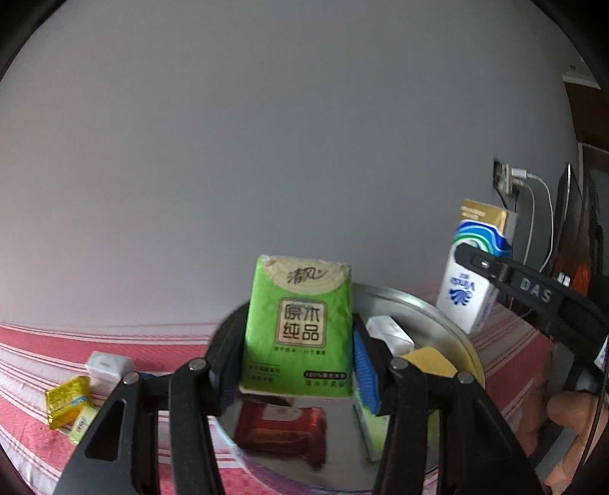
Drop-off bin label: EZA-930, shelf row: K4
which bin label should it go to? EZA-930
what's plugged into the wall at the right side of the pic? white plugs with cables
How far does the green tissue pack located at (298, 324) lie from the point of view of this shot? 0.096 meters.
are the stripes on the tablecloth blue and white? no, red/pink and white
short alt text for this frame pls Gripper holding a green tissue pack over a round metal container
